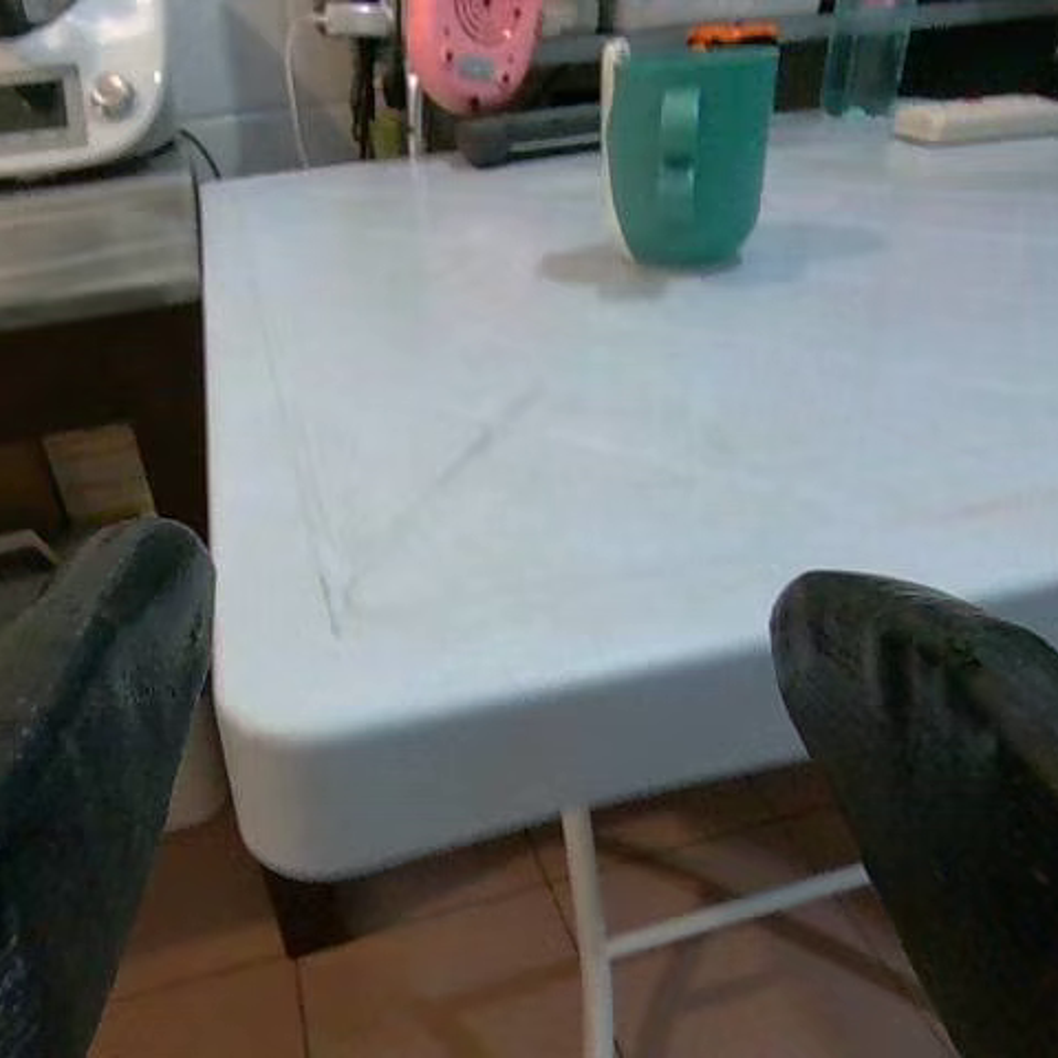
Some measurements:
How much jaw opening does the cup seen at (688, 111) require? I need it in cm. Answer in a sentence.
The cup seen at (688, 111) is roughly 7.2 cm across.
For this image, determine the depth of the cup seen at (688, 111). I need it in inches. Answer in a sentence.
The camera is separated from the cup seen at (688, 111) by 15.0 in.
